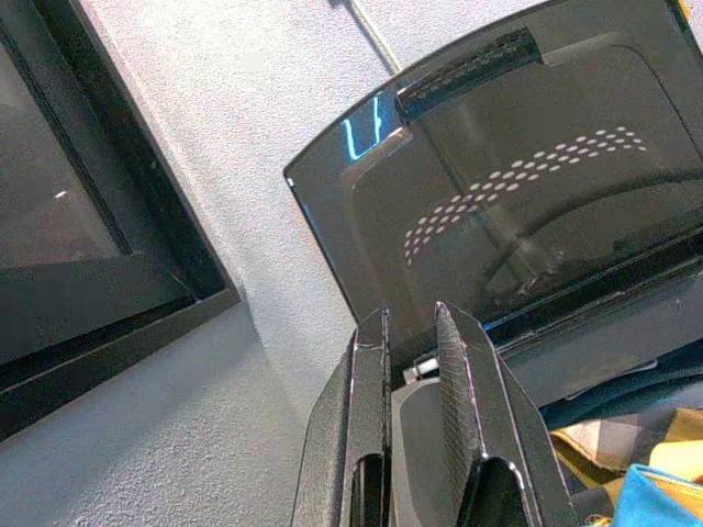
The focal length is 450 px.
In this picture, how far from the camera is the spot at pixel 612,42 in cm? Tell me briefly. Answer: Somewhere near 44.2 centimeters.
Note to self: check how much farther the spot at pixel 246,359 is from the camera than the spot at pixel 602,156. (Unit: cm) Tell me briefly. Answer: Around 13.2 centimeters deeper.
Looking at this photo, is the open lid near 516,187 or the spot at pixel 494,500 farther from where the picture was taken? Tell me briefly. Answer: The open lid near 516,187 sits farther back.
